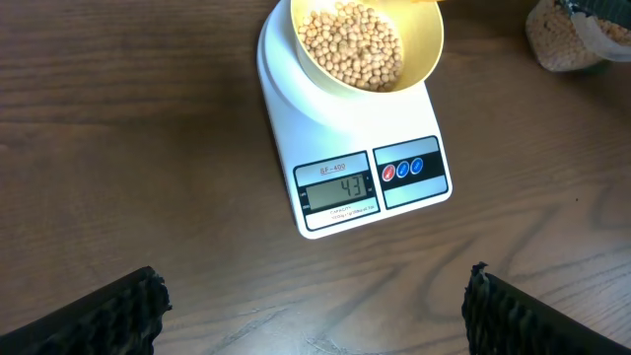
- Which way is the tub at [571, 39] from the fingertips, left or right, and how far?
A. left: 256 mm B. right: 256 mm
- B
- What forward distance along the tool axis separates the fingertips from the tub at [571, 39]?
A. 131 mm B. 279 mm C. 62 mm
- B
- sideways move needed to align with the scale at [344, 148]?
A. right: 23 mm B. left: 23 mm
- A
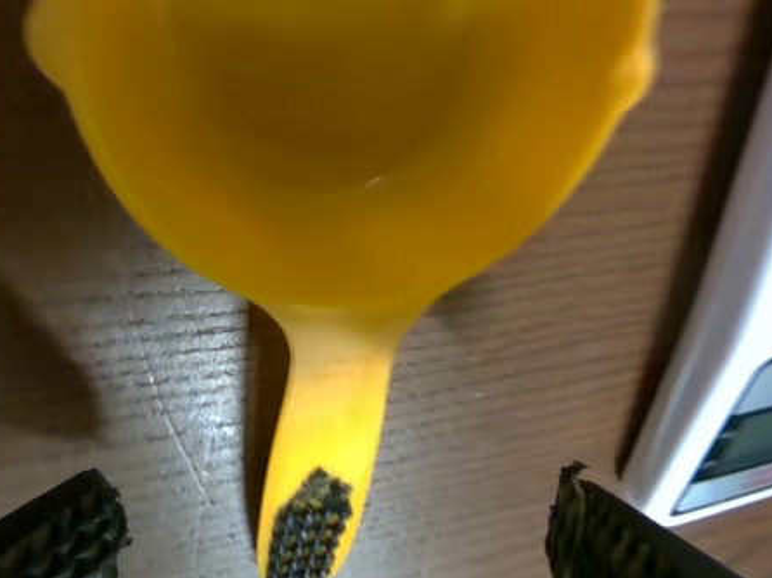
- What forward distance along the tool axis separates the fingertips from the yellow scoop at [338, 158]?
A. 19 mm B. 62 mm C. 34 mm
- A
